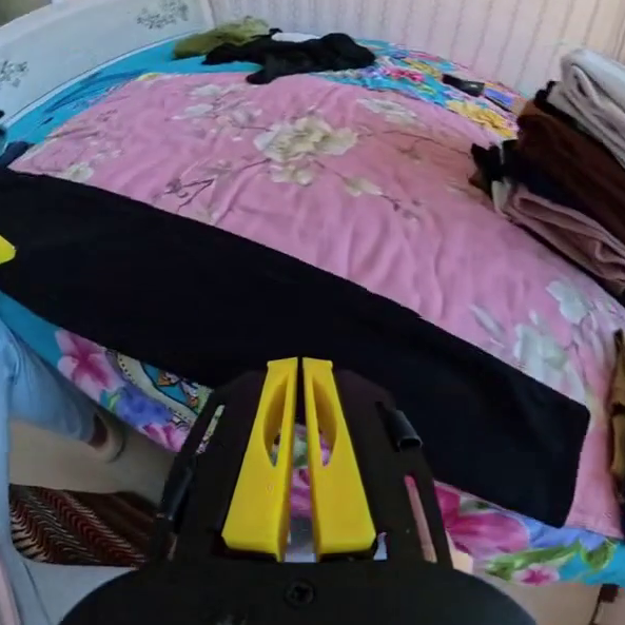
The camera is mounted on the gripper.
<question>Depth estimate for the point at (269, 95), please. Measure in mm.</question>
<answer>~594 millimeters.</answer>
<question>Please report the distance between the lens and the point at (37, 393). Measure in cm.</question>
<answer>~40.8 centimeters.</answer>
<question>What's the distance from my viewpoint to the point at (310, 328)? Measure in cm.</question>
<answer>~25.8 centimeters.</answer>
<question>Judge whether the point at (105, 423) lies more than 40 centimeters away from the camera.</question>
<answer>Yes.</answer>
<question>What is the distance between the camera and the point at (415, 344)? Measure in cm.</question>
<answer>~24.9 centimeters.</answer>
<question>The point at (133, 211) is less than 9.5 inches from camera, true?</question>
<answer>No.</answer>
